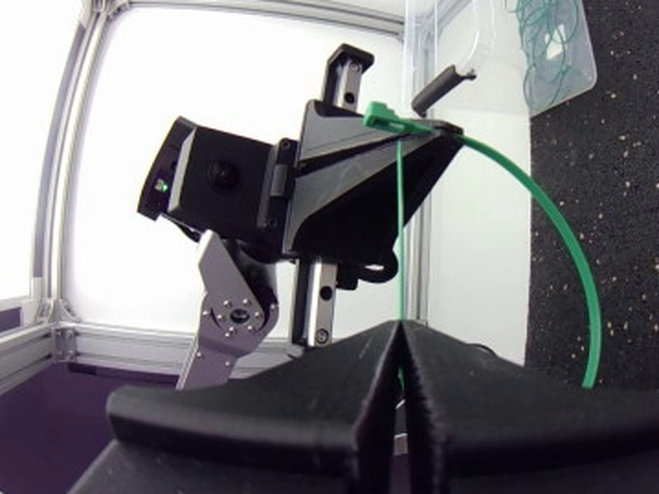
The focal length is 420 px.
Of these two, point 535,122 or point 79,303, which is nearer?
point 535,122

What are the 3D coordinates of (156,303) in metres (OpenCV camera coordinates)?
(-0.340, 0.113, 0.765)

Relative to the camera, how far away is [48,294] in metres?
0.696

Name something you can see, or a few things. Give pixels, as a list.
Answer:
- transparent bin [500,6]
- strap [399,241]

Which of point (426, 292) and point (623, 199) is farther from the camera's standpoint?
point (426, 292)

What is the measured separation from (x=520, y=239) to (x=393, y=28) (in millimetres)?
590

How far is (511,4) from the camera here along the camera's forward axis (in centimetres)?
35.0

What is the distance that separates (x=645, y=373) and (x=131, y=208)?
2.787ft

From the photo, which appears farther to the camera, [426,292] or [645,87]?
[426,292]

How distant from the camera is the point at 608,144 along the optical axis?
357mm

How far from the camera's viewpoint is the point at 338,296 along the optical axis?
34.09 inches

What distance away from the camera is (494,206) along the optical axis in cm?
60.3

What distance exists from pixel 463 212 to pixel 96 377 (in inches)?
71.72

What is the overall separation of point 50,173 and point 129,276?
269 mm

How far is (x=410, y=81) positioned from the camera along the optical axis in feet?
1.582

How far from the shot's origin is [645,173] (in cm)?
30.9

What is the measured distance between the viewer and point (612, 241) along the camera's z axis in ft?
1.161

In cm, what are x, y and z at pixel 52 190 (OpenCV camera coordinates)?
(-56.5, -10.0, 70.1)
